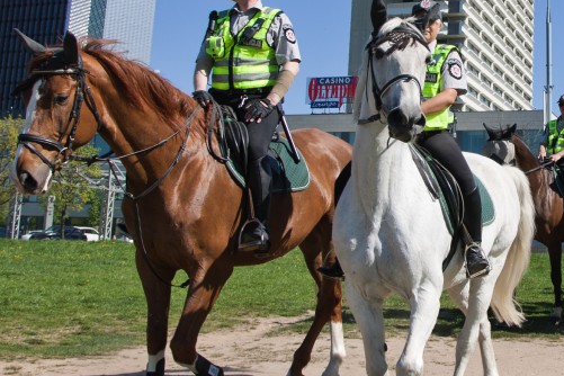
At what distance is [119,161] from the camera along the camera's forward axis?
596 centimetres

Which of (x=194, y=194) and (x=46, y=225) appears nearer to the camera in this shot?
(x=194, y=194)

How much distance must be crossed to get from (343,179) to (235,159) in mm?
1022

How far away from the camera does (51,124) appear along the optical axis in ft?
17.7

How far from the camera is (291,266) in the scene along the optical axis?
24040mm

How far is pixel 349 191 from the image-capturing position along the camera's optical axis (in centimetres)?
505

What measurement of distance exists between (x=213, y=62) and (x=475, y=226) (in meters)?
2.95

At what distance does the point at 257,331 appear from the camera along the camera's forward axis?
11.1m

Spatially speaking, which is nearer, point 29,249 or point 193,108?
point 193,108

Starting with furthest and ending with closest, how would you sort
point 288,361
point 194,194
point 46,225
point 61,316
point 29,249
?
point 46,225 → point 29,249 → point 61,316 → point 288,361 → point 194,194

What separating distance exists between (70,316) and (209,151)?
6.76 metres

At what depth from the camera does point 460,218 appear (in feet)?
17.6

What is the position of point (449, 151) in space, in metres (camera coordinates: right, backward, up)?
(1.34, -5.63, 0.29)

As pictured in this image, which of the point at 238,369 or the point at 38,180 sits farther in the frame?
the point at 238,369

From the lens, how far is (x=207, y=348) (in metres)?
9.55

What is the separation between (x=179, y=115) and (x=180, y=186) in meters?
0.66

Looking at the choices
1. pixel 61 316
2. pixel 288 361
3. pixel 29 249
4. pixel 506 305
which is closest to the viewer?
pixel 506 305

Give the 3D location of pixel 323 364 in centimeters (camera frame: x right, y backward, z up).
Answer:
(49, -831, -201)

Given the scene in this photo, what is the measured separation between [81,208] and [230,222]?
208ft

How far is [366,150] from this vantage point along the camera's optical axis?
187 inches

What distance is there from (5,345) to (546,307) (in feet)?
31.8

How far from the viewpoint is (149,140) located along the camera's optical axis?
19.1 ft

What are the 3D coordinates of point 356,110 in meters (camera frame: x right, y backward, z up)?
(0.52, -4.98, 0.54)
